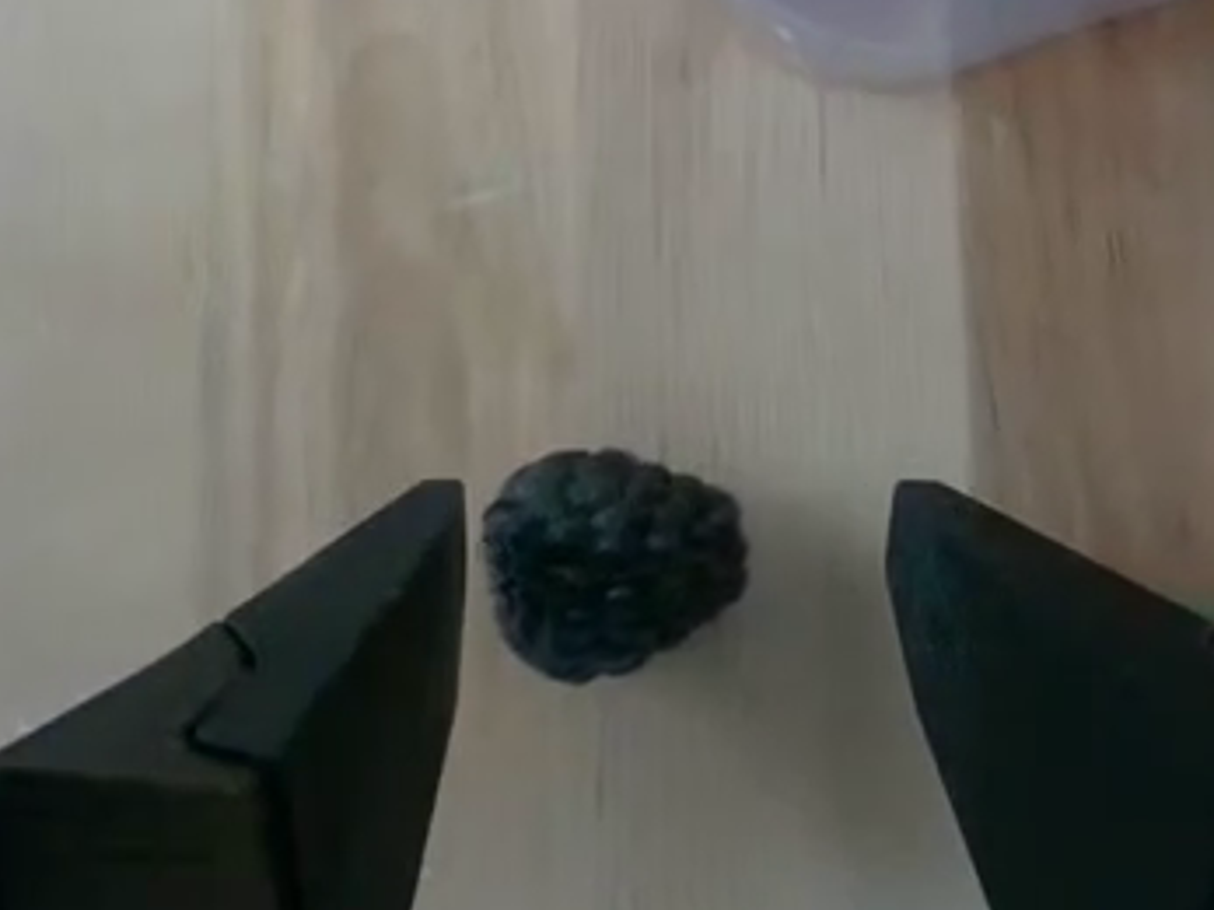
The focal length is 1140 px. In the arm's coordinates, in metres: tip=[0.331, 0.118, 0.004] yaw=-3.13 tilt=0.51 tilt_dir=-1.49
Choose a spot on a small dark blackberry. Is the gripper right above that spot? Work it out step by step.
Small dark blackberry: pixel (613, 537)
Where the gripper would land: (700, 541)
Offset right in the image ≈ -0.008 m
Offset up in the image ≈ 0.000 m
Image right, in the arm's axes = (cos(yaw), sin(yaw)) = (cos(-3.13), sin(-3.13)) = (-1.000, -0.012)
Image up, in the arm's axes = (-sin(yaw), cos(yaw)) = (0.012, -1.000)
Move = offset right · image right + offset up · image up = -0.008 · (-1.000, -0.012) + 0.000 · (0.012, -1.000) = (0.008, 0.000) m
Goal = tip + move = (0.331, 0.118) + (0.008, 0.000) = (0.339, 0.118) m
Distance to move = √(0.008² + 0.000²) = 0.008 m
Lined up (within 0.02 m)? 0.008 < 0.02, so yes
